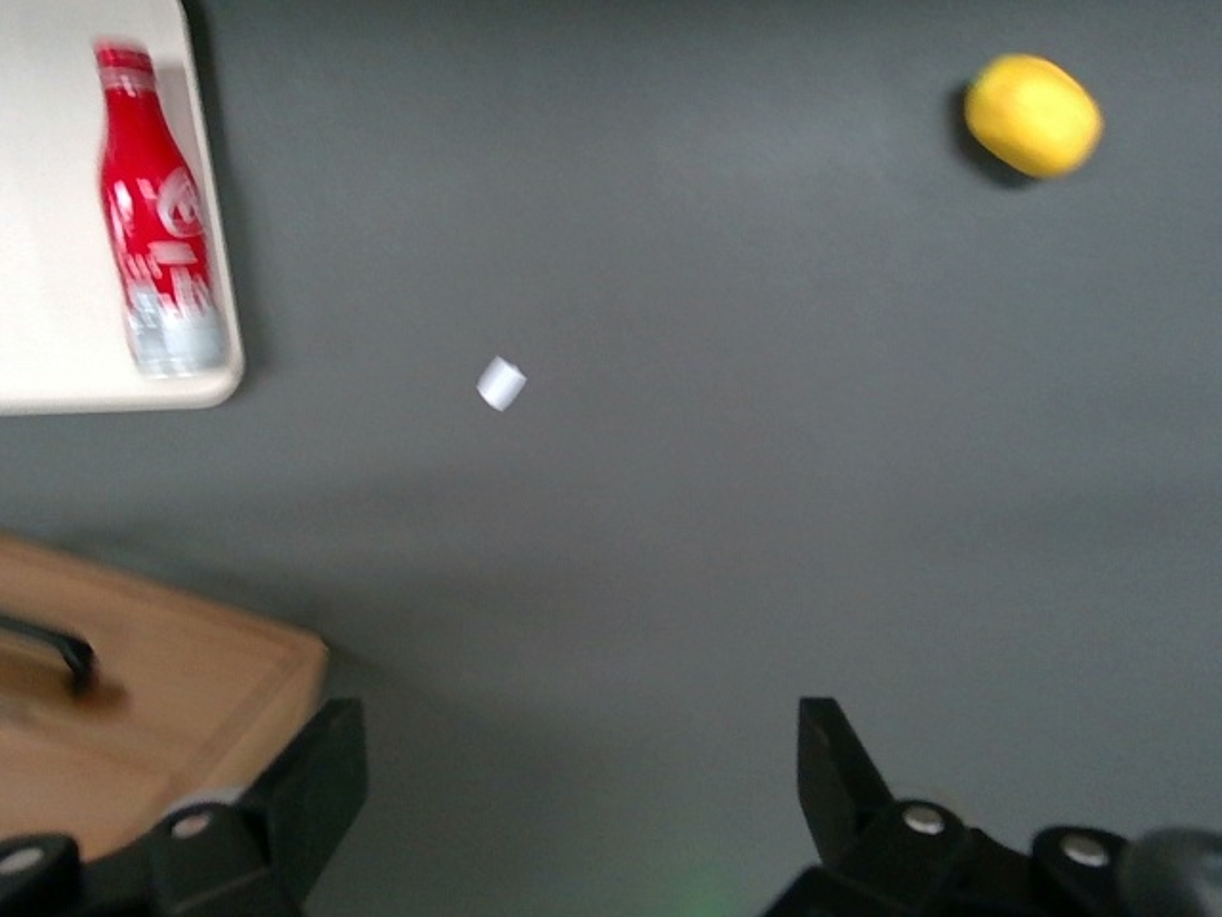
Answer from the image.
Which way should a virtual pan shift the view, right or left, so that the lemon drifts toward the edge?
Answer: Left
Would cropping away the left half of the photo leave the lemon in it?
Answer: Yes
